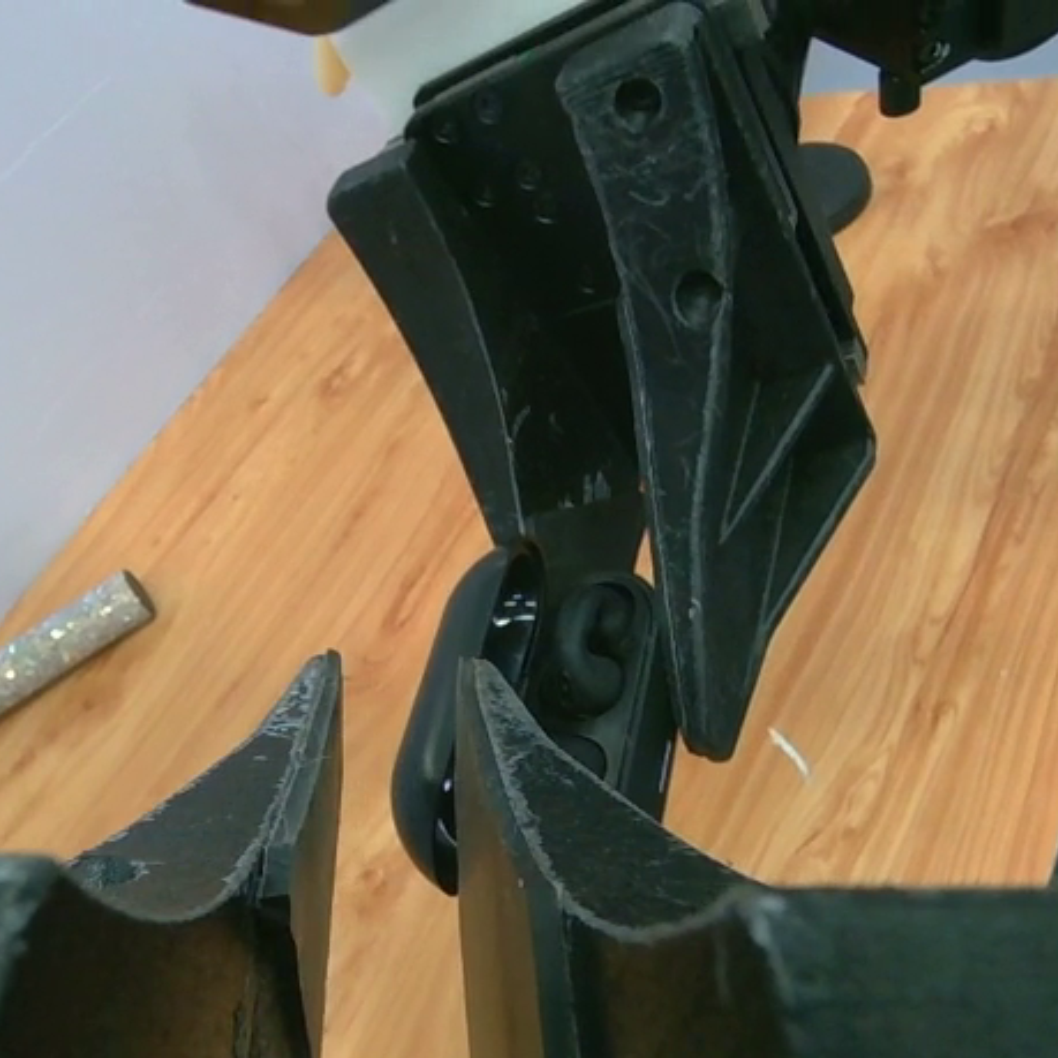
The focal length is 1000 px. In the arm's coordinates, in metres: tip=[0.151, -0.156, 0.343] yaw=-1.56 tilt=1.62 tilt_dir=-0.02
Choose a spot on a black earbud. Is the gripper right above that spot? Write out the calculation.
Black earbud: at (602, 630)
Where the gripper would land: below the picture
Error right in the picture: about 0.025 m
Error up in the picture: about 0.023 m
Picture right, in the arm's axes = (cos(yaw), sin(yaw)) = (cos(-1.56), sin(-1.56)) = (0.011, -1.000)
Picture up, in the arm's axes = (-sin(yaw), cos(yaw)) = (1.000, 0.011)
Move = error right * picture right + error up * picture up = 0.025 * (0.011, -1.000) + 0.023 * (1.000, 0.011) = (0.023, -0.025) m
New position = tip + move = (0.151, -0.156) + (0.023, -0.025) = (0.174, -0.181) m
Length of the move = sqrt(0.023^2 + (-0.025)^2) = 0.034 m
Lined up (within 0.02 m)? 0.034 >= 0.02, so no
